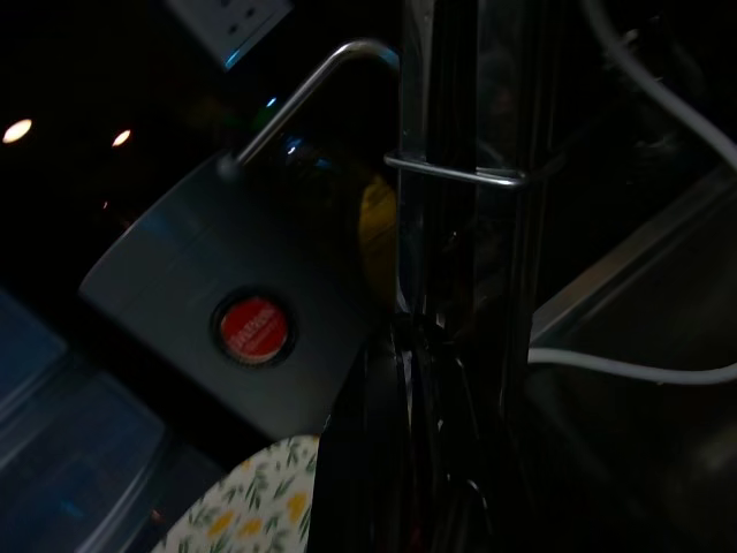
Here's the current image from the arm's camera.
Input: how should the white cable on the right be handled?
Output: gently, without yanking or snagging it
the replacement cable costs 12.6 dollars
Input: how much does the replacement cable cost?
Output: the replacement cable costs 12.6 dollars.
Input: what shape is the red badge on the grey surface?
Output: round, like a circle
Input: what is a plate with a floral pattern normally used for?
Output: serving or eating food
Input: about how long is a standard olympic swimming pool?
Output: an olympic swimming pool is 50 metres long.
Input: Tell me the distance from the camera to the red sticker at (249, 327). Measure in mm.
Output: 266
